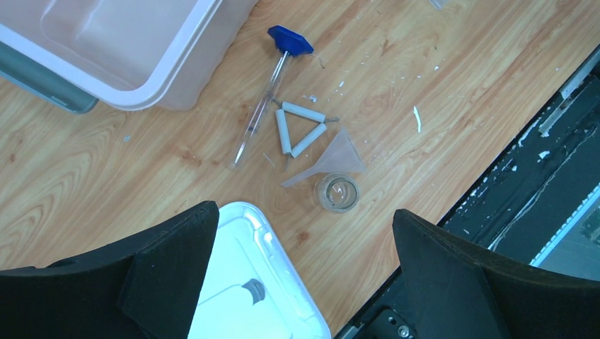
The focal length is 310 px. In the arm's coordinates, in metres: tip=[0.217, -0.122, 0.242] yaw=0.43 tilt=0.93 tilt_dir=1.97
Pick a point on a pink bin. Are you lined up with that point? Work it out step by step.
Pink bin: pixel (162, 78)
Spot straight below the gripper: (299, 197)
Error right in the picture ≈ -0.107 m
Error up in the picture ≈ 0.092 m
Picture right, in the arm's axes = (cos(yaw), sin(yaw)) = (cos(0.43), sin(0.43)) = (0.909, 0.417)
Picture up, in the arm's axes = (-sin(yaw), cos(yaw)) = (-0.417, 0.909)
Move = error right * picture right + error up * picture up = -0.107 * (0.909, 0.417) + 0.092 * (-0.417, 0.909) = (-0.136, 0.039) m
New position = tip + move = (0.217, -0.122) + (-0.136, 0.039) = (0.081, -0.083) m
Length of the move = sqrt((-0.136)^2 + 0.039^2) = 0.141 m
Lined up (within 0.02 m)? 0.141 >= 0.02, so no
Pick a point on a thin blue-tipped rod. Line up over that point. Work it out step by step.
Thin blue-tipped rod: pixel (265, 106)
Spot straight below the gripper: (299, 197)
Error right in the picture ≈ -0.044 m
Error up in the picture ≈ 0.112 m
Picture right, in the arm's axes = (cos(yaw), sin(yaw)) = (cos(0.43), sin(0.43)) = (0.909, 0.417)
Picture up, in the arm's axes = (-sin(yaw), cos(yaw)) = (-0.417, 0.909)
Move = error right * picture right + error up * picture up = -0.044 * (0.909, 0.417) + 0.112 * (-0.417, 0.909) = (-0.087, 0.083) m
New position = tip + move = (0.217, -0.122) + (-0.087, 0.083) = (0.130, -0.039) m
Length of the move = sqrt((-0.087)^2 + 0.083^2) = 0.120 m
Lined up before the move (within 0.02 m)? 0.120 >= 0.02, so no
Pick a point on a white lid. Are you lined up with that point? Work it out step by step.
White lid: pixel (247, 282)
Spot straight below the gripper: (299, 197)
Error right in the picture ≈ -0.061 m
Error up in the picture ≈ -0.104 m
Picture right, in the arm's axes = (cos(yaw), sin(yaw)) = (cos(0.43), sin(0.43)) = (0.909, 0.417)
Picture up, in the arm's axes = (-sin(yaw), cos(yaw)) = (-0.417, 0.909)
Move = error right * picture right + error up * picture up = -0.061 * (0.909, 0.417) + (-0.104) * (-0.417, 0.909) = (-0.012, -0.120) m
New position = tip + move = (0.217, -0.122) + (-0.012, -0.120) = (0.205, -0.242) m
Length of the move = sqrt((-0.012)^2 + (-0.120)^2) = 0.121 m
Lined up (within 0.02 m)? 0.121 >= 0.02, so no
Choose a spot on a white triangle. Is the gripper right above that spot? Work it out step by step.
White triangle: pixel (301, 127)
Spot straight below the gripper: (299, 197)
Error right in the picture ≈ 0.000 m
Error up in the picture ≈ 0.087 m
Picture right, in the arm's axes = (cos(yaw), sin(yaw)) = (cos(0.43), sin(0.43)) = (0.909, 0.417)
Picture up, in the arm's axes = (-sin(yaw), cos(yaw)) = (-0.417, 0.909)
Move = error right * picture right + error up * picture up = 0.000 * (0.909, 0.417) + 0.087 * (-0.417, 0.909) = (-0.036, 0.079) m
New position = tip + move = (0.217, -0.122) + (-0.036, 0.079) = (0.181, -0.043) m
Length of the move = sqrt((-0.036)^2 + 0.079^2) = 0.087 m
Lined up (within 0.02 m)? 0.087 >= 0.02, so no
